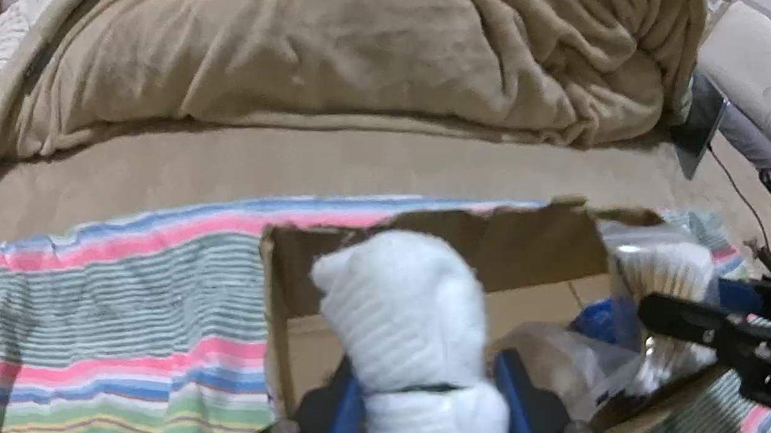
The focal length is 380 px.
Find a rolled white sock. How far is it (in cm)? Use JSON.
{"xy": [420, 361], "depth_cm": 9.6}
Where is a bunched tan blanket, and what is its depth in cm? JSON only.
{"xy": [370, 21], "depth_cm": 30.3}
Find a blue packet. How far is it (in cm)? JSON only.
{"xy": [599, 318], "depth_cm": 21.4}
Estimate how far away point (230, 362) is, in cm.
17.4
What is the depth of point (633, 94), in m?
0.452
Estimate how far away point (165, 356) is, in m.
0.177
